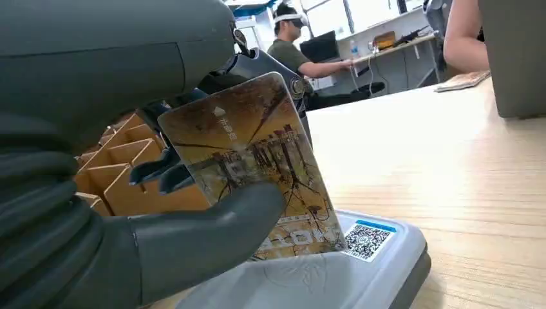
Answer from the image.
### Can you tell how far point column 89, row 188 is from the camera?
(a) 12.3 cm
(b) 25.9 cm
(b)

### How far from the camera would you say point column 152, row 206 is?
(a) 9.1 cm
(b) 41.8 cm
(c) 19.5 cm
(c)

### Based on this photo, what's the distance between point column 152, row 206 and point column 89, row 188?
(a) 32.7 cm
(b) 19.0 cm
(c) 6.5 cm
(d) 11.1 cm
(d)

